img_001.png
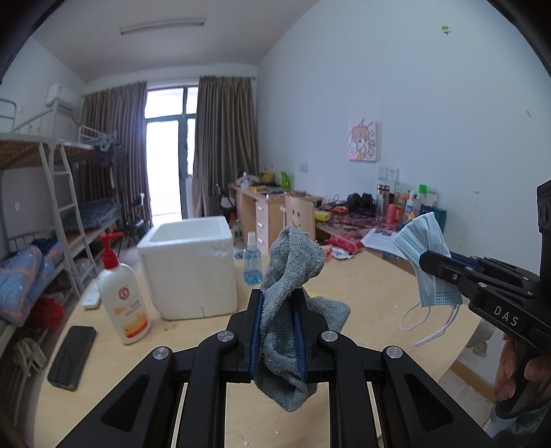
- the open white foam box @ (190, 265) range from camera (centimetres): 33.8
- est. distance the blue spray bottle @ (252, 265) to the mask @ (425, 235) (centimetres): 40.4
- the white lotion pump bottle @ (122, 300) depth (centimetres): 26.1
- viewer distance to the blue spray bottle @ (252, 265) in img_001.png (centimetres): 49.9
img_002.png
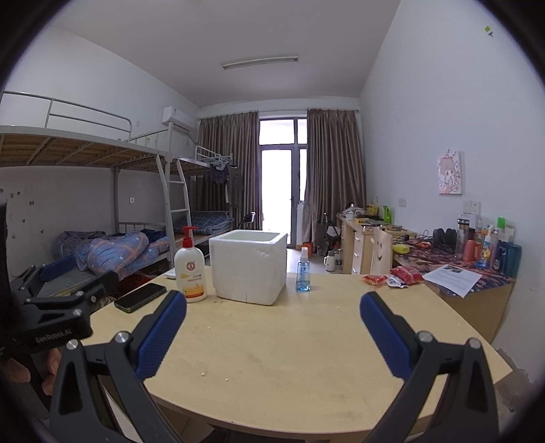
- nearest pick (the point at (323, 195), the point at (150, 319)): point at (150, 319)
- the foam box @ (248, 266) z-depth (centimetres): 48.6
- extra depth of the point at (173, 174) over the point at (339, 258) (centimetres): 55.9
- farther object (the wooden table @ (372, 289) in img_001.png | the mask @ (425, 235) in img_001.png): wooden table
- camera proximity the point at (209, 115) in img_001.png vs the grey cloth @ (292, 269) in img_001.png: grey cloth @ (292, 269) in img_001.png
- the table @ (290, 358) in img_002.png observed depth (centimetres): 30.6
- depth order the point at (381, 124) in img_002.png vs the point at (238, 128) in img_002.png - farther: point at (238, 128) in img_002.png
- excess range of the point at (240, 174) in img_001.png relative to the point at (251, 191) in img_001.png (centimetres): 115.5
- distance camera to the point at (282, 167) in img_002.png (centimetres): 388.1
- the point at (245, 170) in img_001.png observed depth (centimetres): 361.3
